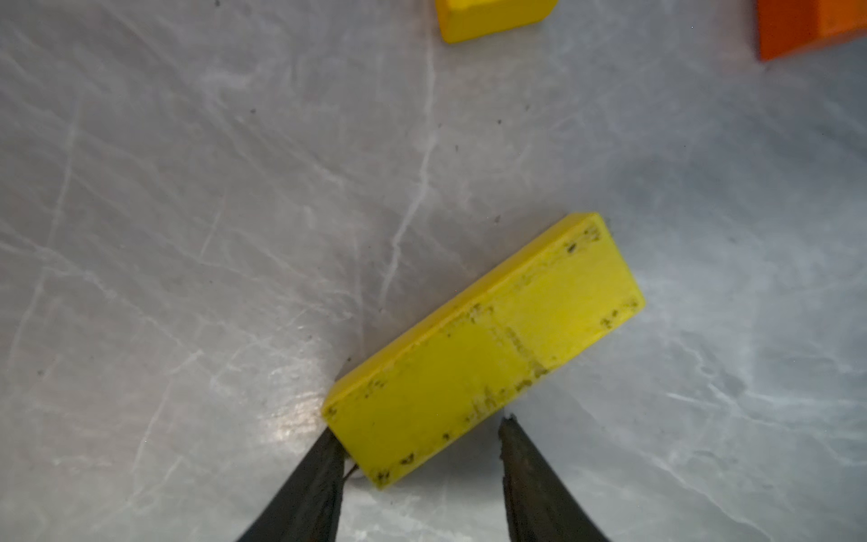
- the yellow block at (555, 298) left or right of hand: Right.
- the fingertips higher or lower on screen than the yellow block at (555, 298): Lower.
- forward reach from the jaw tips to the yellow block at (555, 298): 0.008 meters.
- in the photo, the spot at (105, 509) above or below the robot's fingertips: Below.
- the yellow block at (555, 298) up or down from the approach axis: Up.
